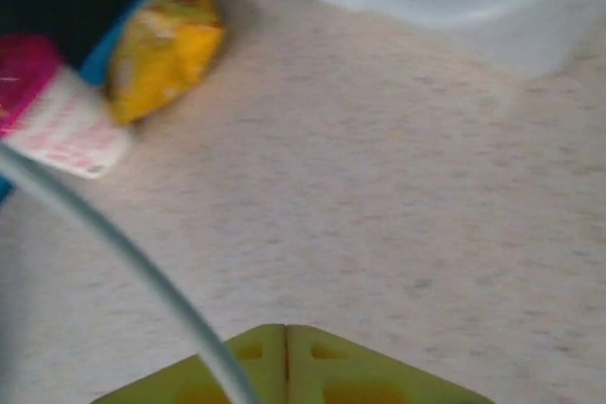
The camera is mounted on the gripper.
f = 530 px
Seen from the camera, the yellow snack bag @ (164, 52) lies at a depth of 39.8 centimetres.
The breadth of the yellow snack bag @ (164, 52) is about 7.5 centimetres.
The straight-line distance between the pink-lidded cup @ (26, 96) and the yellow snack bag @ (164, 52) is 10.2 centimetres.
